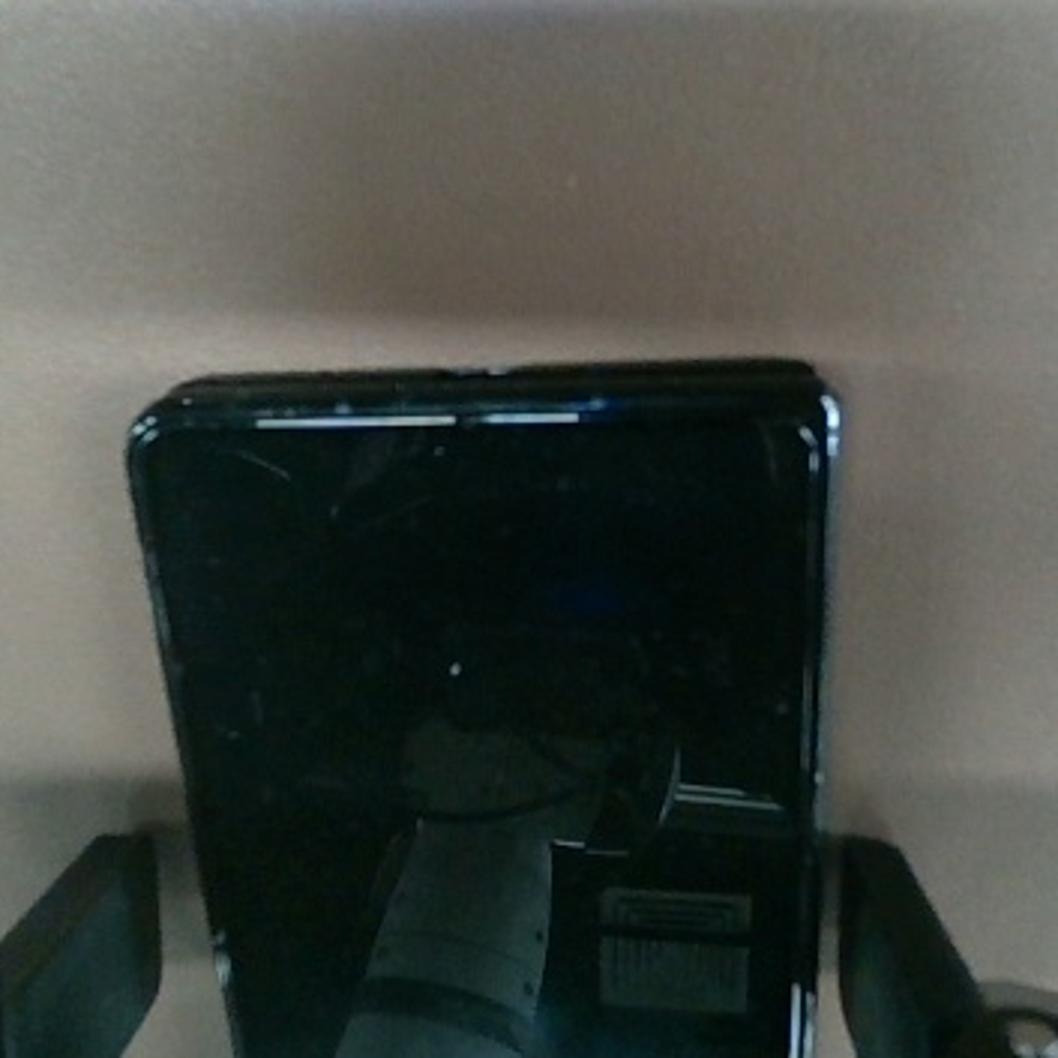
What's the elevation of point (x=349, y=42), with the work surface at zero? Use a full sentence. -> Relative to the work surface, the height of point (x=349, y=42) is 0.0 inches.
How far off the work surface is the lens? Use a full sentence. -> The lens's height over the work surface is 4.5 inches.
